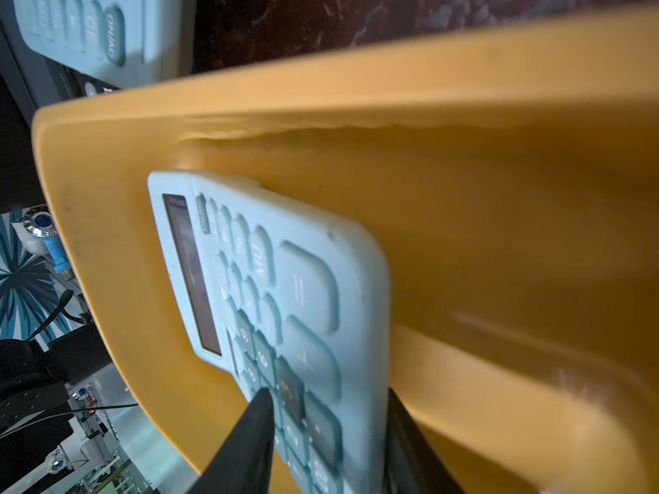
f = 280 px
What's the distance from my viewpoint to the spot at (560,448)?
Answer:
That's 101 millimetres.
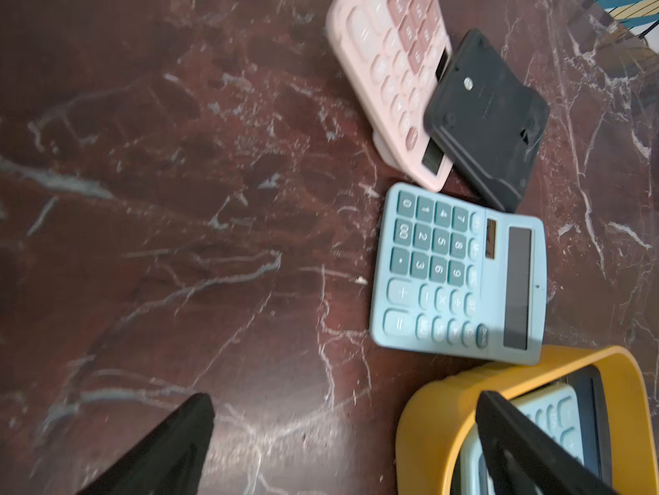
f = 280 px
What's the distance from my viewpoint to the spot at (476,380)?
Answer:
That's 201 millimetres.
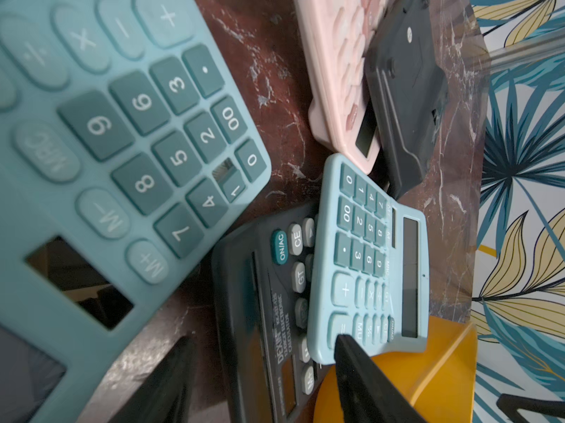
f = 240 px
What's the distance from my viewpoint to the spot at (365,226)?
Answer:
That's 173 millimetres.
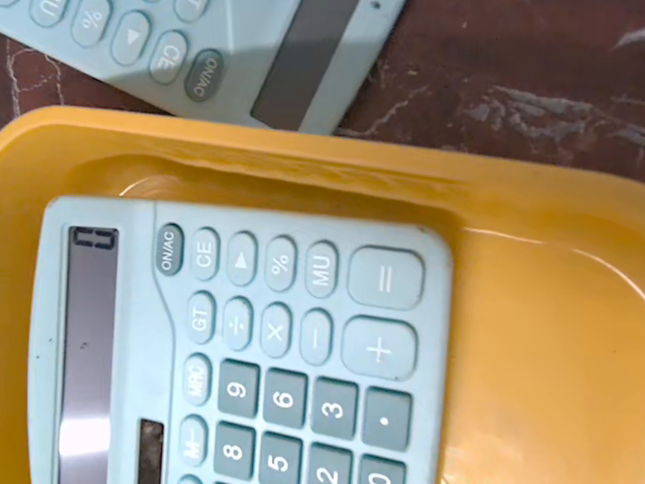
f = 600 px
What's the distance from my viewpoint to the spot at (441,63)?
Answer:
That's 211 millimetres.
